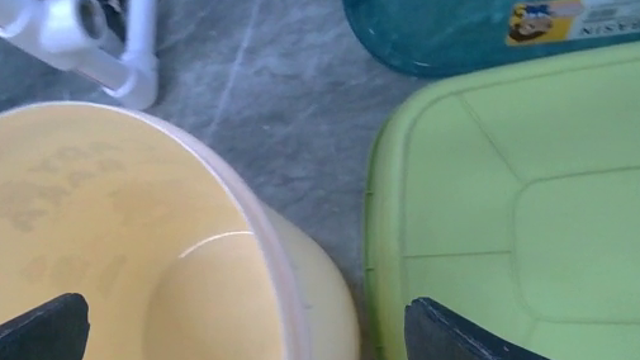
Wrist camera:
Prompt: Whether the bucket located at 75,198 is to the gripper's right. Return a boolean.
Response: False

